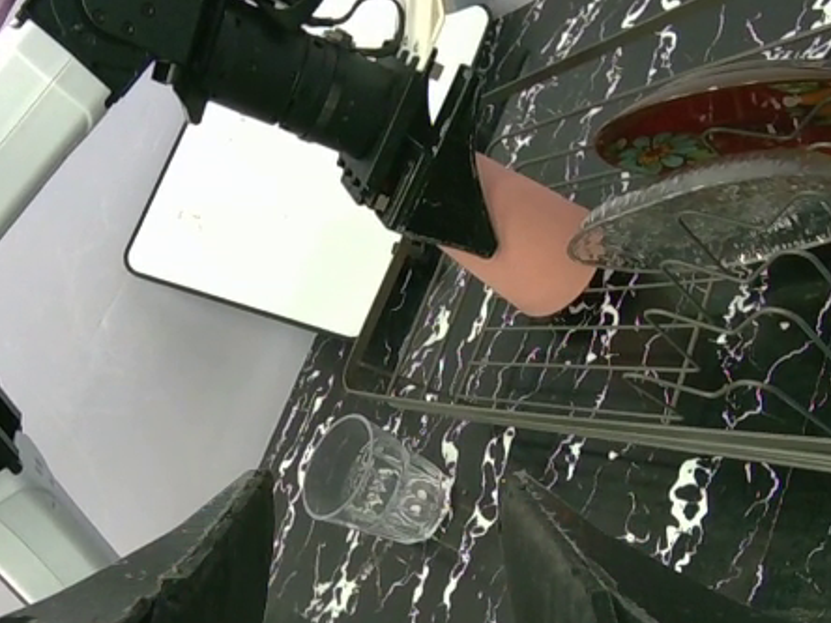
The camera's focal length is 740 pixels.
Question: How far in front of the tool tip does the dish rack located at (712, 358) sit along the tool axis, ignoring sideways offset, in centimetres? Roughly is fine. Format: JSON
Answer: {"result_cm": 22}

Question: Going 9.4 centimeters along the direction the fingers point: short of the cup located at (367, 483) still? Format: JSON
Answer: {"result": true}

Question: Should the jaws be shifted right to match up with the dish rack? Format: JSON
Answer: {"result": true}

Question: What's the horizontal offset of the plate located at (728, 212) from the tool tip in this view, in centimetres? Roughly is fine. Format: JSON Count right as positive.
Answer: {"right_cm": 16}

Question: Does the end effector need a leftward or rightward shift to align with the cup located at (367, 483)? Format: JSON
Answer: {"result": "left"}

